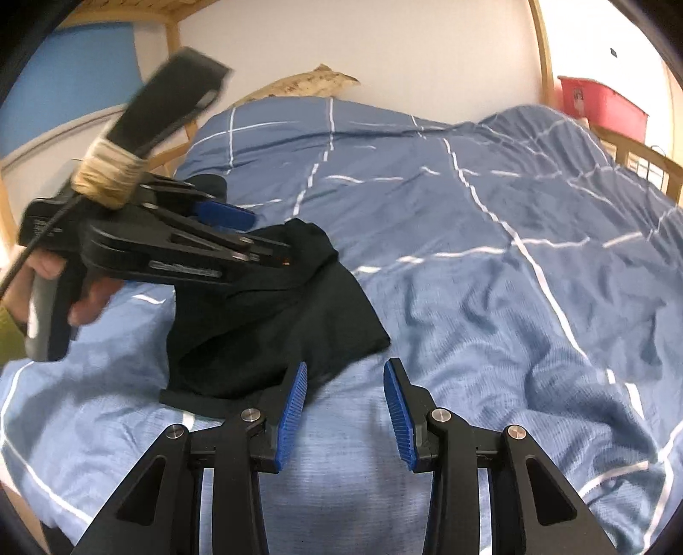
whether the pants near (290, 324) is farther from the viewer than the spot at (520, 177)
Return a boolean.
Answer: False
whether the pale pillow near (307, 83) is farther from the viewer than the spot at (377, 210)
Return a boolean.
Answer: True
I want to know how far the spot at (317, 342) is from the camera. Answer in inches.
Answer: 7.4in
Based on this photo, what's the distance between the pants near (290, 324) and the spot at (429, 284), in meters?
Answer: 0.139m
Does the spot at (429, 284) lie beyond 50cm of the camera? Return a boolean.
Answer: False
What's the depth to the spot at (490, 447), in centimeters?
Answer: 6.4cm
